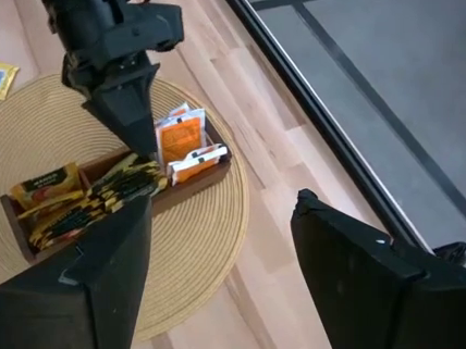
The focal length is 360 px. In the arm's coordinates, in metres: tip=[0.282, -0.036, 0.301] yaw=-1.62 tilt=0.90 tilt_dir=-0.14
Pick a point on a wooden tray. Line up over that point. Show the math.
Wooden tray: pixel (196, 187)
Spot straight below the gripper: (173, 320)
Offset right in the picture: about 0.022 m
Offset up in the picture: about 0.142 m
Picture right, in the arm's axes = (cos(yaw), sin(yaw)) = (cos(-1.62), sin(-1.62)) = (-0.049, -0.999)
Picture up, in the arm's axes = (-sin(yaw), cos(yaw)) = (0.999, -0.049)
Move = offset right * picture right + offset up * picture up = 0.022 * (-0.049, -0.999) + 0.142 * (0.999, -0.049) = (0.141, -0.029) m
Target = tip + move = (0.282, -0.036) + (0.141, -0.029) = (0.423, -0.065) m
Length of the move = sqrt(0.141^2 + (-0.029)^2) = 0.144 m
Lined up already (within 0.02 m)? 0.144 >= 0.02, so no
